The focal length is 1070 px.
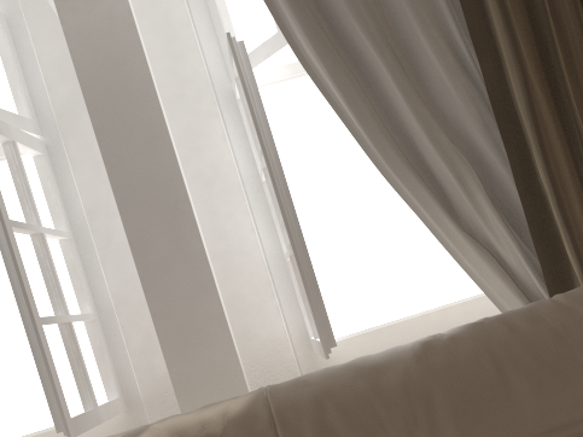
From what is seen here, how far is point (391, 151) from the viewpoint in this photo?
277 centimetres

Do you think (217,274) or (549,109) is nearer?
(549,109)

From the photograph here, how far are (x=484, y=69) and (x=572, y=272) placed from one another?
564 mm

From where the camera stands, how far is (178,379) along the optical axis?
10.0 ft

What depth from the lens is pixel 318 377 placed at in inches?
83.9

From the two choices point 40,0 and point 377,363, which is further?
point 40,0

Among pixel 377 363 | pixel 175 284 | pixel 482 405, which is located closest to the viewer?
pixel 482 405

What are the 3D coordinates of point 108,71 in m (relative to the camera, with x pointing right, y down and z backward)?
(-0.52, -0.41, -3.13)

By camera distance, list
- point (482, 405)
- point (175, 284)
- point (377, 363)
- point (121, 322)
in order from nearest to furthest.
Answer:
point (482, 405), point (377, 363), point (175, 284), point (121, 322)

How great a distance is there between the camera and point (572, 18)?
277 centimetres

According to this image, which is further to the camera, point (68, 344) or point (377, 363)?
point (68, 344)

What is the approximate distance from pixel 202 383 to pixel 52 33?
4.09 feet

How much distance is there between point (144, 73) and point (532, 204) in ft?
3.87

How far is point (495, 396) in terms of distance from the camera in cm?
197

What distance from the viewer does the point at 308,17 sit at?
2783mm

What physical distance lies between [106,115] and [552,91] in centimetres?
125

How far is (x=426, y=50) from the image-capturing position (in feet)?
9.14

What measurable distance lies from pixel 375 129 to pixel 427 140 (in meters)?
0.14

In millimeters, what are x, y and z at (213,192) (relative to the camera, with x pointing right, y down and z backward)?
(-248, -81, -3474)

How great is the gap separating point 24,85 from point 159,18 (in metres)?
0.49

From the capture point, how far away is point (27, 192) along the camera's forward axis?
127 inches

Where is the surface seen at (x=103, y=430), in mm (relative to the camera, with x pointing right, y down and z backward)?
(-610, 689, -3500)

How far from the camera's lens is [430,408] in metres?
1.97
